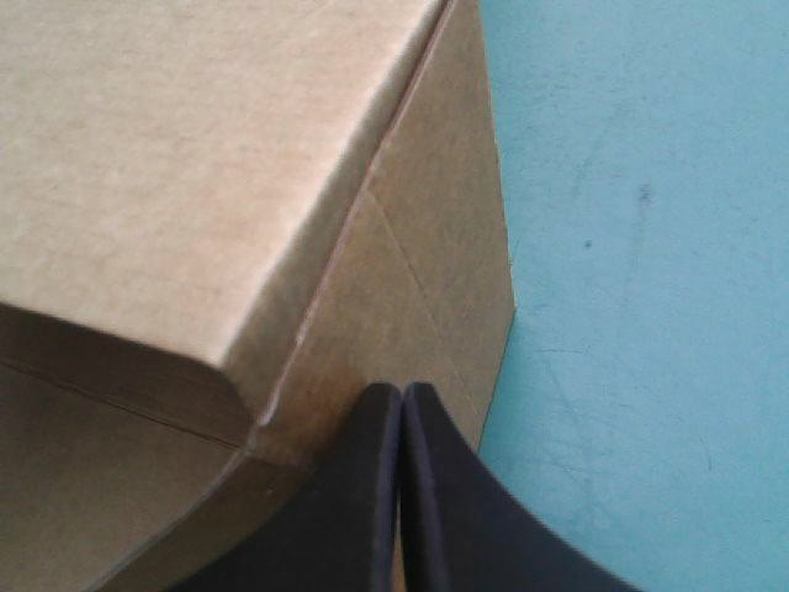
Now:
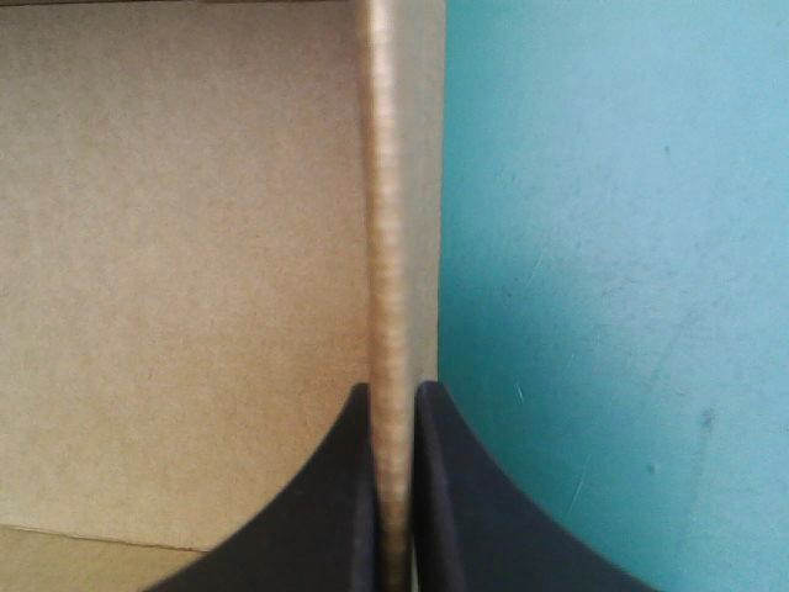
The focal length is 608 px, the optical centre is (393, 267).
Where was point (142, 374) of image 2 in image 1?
out of view
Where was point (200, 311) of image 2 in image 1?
out of view
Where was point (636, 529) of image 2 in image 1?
[574, 306]
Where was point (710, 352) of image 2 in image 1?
[642, 136]
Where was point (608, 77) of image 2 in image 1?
out of view
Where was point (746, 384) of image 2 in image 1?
[680, 159]
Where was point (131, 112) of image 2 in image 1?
out of view
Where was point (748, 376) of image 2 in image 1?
[681, 153]
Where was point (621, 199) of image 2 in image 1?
[552, 24]
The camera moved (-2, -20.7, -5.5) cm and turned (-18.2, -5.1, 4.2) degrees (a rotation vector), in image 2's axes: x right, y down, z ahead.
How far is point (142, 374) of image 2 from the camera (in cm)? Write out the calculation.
Same point in image 1: out of view, so can't triangulate
Depth ≈ 20.5 cm
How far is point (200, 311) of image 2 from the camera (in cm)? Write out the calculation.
Same point in image 1: out of view, so can't triangulate
Depth ≈ 19.7 cm
